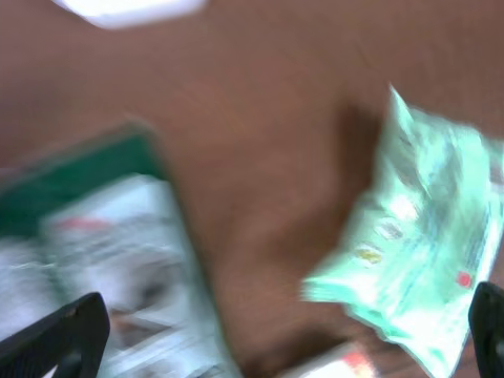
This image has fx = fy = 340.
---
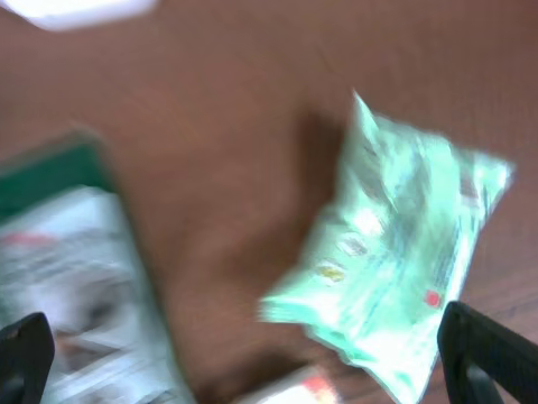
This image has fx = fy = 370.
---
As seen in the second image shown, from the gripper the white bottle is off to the left.
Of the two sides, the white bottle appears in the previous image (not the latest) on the left.
